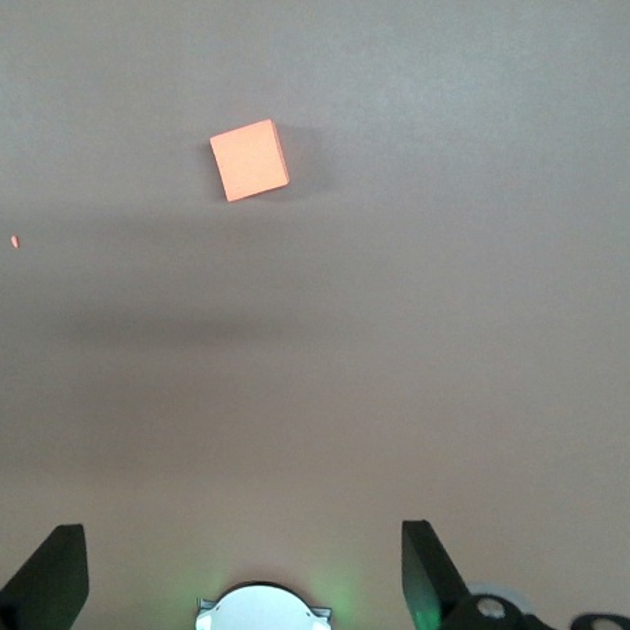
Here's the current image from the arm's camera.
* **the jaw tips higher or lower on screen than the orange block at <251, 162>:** Lower
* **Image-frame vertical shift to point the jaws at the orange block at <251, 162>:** Up
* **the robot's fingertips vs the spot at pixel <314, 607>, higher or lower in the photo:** Higher
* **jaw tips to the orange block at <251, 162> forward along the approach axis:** 36 cm
